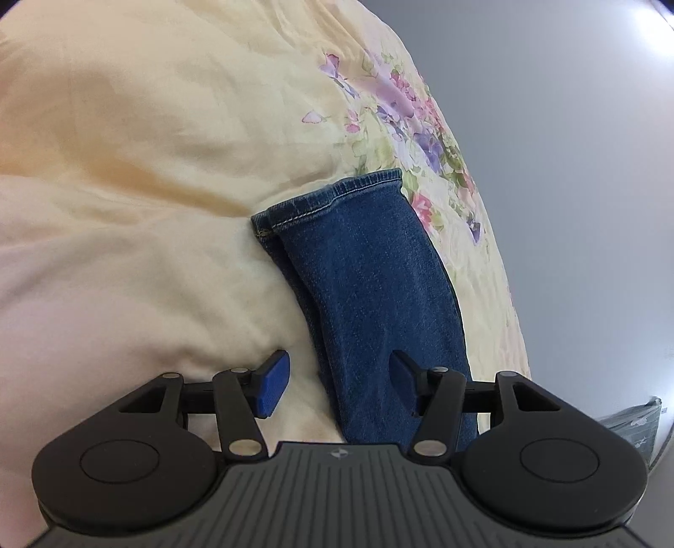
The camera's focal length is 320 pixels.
Looking through the camera, the stitched hems @ <337, 197> is about 186 millimetres away.
Looking through the camera, the bed cover @ <147, 189> is about 107 millimetres away.
Looking through the camera, point <234, 436> is about 65 millimetres away.
